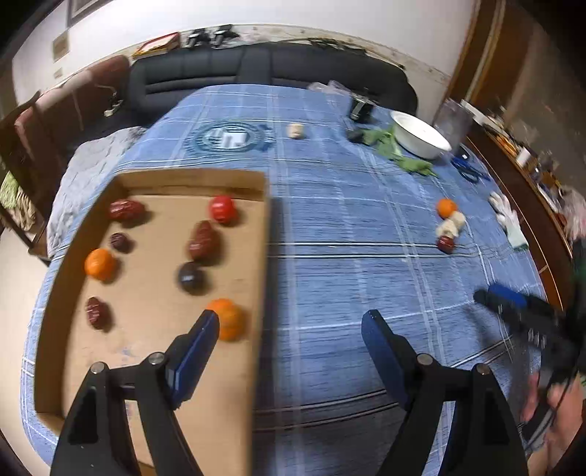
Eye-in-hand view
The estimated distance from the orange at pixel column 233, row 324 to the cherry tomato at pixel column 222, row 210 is 11.0 cm.
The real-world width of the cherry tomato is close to 2.5 cm.
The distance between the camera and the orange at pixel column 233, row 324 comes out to 15.1 cm.
